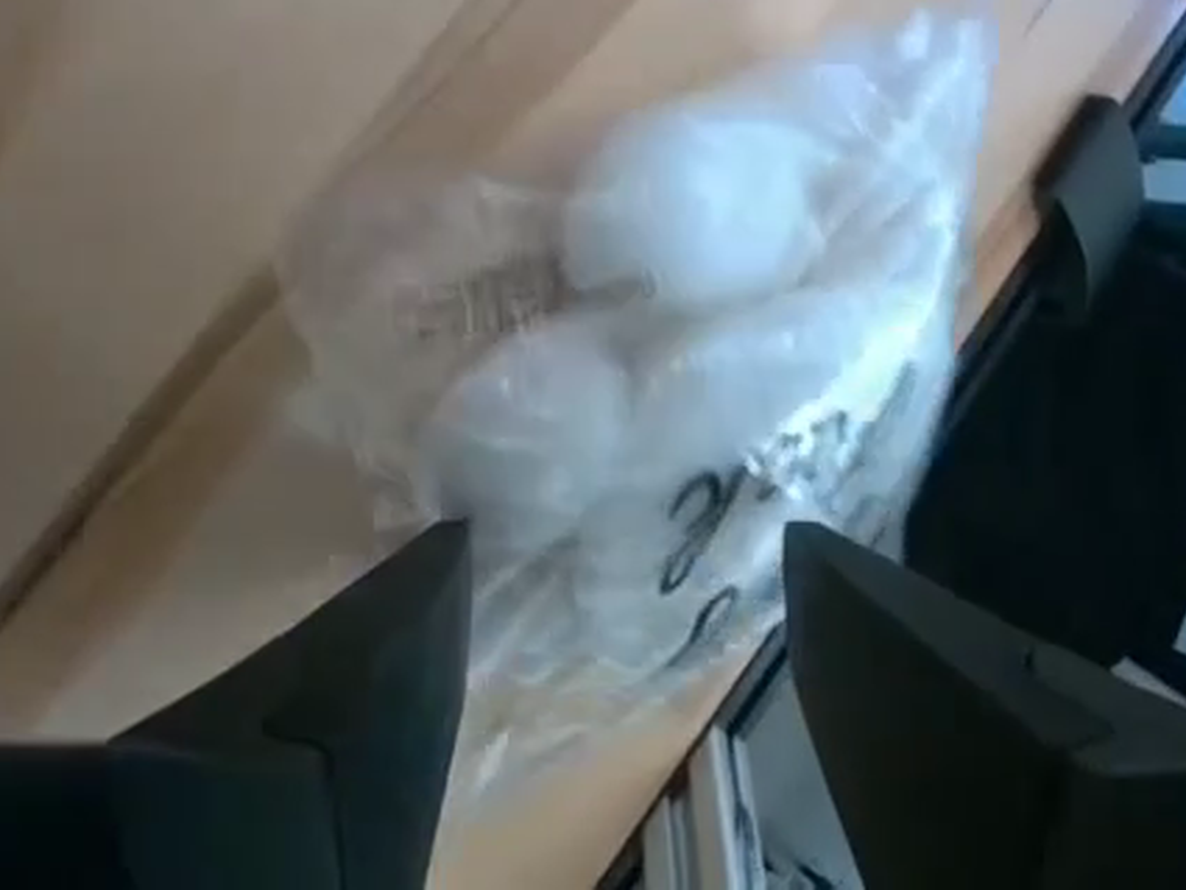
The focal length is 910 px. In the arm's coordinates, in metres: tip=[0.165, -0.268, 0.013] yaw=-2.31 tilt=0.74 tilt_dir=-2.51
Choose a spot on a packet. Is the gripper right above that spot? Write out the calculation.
Packet: pixel (609, 581)
Spot straight below the gripper: (641, 553)
Error right in the picture ≈ -0.007 m
Error up in the picture ≈ 0.000 m
Picture right, in the arm's axes = (cos(yaw), sin(yaw)) = (cos(-2.31), sin(-2.31)) = (-0.674, -0.739)
Picture up, in the arm's axes = (-sin(yaw), cos(yaw)) = (0.739, -0.674)
Move = error right × picture right + error up × picture up = -0.007 × (-0.674, -0.739) + 0.000 × (0.739, -0.674) = (0.005, 0.005) m
New position = tip + move = (0.165, -0.268) + (0.005, 0.005) = (0.170, -0.263) m
Length of the move = √(0.005² + 0.005²) = 0.007 m
Lined up (within 0.02 m)? 0.007 < 0.02, so yes
